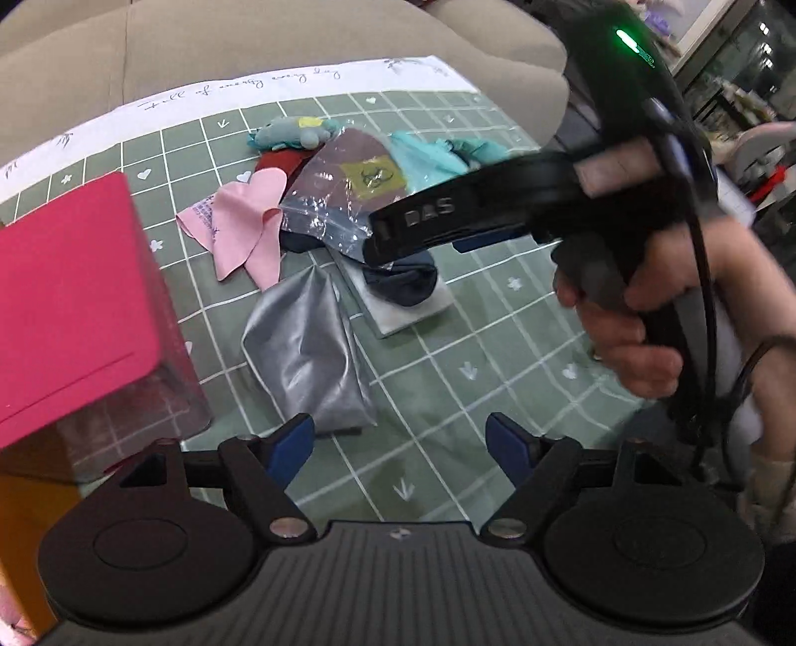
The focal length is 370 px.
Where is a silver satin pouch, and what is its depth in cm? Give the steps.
Location: (311, 357)
Edge pixels: (276, 285), (333, 433)
Apparent size = √((333 − 276)² + (433 − 285)²) = 159 px
Real size ≈ 10.0 cm
Depth = focal length × real size / apparent size = 370 × 10.0 / 159 = 23.3 cm
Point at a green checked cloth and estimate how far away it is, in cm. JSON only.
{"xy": [447, 378], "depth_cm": 27.4}
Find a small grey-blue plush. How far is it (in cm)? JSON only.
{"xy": [293, 133], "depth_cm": 28.6}
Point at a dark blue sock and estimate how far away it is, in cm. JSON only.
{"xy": [402, 283], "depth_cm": 25.7}
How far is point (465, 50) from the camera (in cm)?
60.7
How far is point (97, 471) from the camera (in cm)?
15.7
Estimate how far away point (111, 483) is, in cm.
6.2
